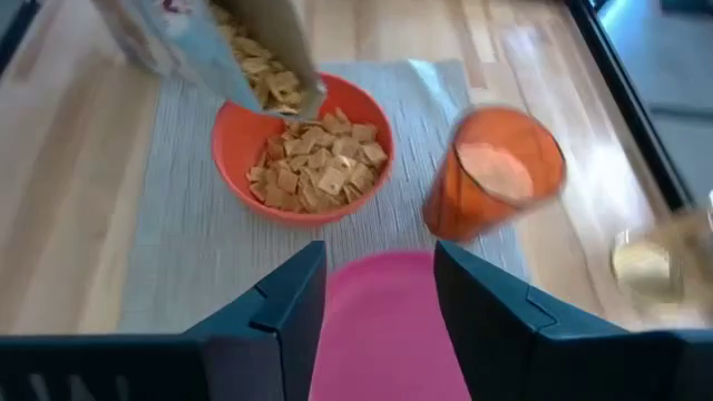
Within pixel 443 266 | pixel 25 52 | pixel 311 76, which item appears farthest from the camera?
pixel 25 52

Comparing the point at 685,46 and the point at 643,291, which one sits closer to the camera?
the point at 643,291

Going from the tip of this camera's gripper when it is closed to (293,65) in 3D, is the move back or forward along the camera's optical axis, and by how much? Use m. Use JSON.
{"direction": "forward", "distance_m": 0.142}

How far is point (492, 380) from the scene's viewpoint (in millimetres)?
74

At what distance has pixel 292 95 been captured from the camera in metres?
0.254

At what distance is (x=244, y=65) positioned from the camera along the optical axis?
0.826ft

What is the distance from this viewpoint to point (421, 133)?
0.410 m

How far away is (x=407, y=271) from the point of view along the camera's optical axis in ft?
1.043

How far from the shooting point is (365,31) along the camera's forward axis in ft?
1.561

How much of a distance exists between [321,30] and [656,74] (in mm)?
2174

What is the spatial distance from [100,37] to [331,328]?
41.6 centimetres

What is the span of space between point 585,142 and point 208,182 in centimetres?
43.8

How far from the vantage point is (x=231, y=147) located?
308 millimetres

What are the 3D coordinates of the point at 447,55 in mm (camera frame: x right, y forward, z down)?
(123, 478, -193)

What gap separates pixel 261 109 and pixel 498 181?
0.638 feet

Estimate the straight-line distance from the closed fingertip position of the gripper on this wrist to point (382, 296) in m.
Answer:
0.214

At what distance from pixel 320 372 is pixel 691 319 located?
1.184 feet

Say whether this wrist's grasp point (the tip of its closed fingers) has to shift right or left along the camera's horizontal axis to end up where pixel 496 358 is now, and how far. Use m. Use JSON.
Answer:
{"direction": "right", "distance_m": 0.018}

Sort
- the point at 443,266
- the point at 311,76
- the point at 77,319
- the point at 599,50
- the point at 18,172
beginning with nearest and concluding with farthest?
the point at 443,266 < the point at 311,76 < the point at 77,319 < the point at 18,172 < the point at 599,50

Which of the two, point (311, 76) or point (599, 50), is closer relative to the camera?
point (311, 76)

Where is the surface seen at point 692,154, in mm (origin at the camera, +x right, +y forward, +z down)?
(1527, 1616, -210)

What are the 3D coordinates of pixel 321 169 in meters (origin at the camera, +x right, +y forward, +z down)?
(-0.028, 0.312, -0.027)

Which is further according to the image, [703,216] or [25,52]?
[25,52]

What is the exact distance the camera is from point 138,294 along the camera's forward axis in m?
0.294

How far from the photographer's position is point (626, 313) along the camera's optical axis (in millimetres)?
343

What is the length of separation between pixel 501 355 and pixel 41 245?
371 mm

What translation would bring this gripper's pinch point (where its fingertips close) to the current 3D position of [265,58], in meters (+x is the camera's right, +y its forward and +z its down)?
(-0.074, 0.150, -0.121)
